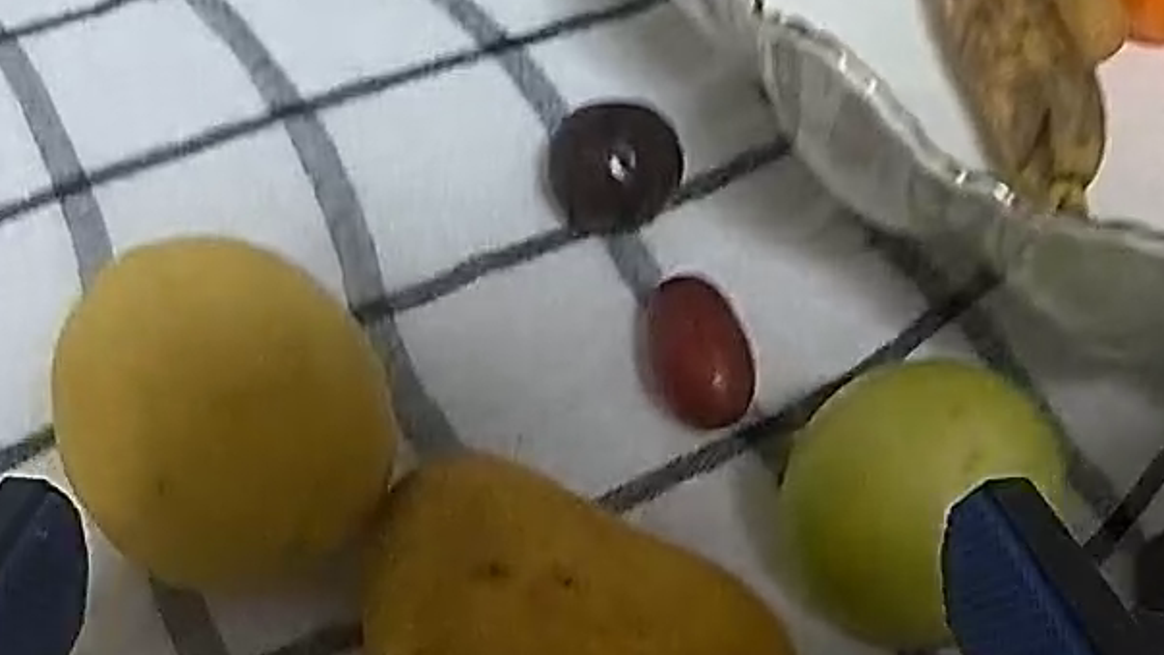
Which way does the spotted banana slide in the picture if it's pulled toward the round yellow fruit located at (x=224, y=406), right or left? left
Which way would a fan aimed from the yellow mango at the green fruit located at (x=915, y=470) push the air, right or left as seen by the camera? right
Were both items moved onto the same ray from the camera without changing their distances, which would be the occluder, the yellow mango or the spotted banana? the yellow mango
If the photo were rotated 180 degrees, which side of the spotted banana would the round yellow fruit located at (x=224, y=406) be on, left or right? right
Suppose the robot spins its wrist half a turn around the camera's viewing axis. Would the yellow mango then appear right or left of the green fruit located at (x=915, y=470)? right
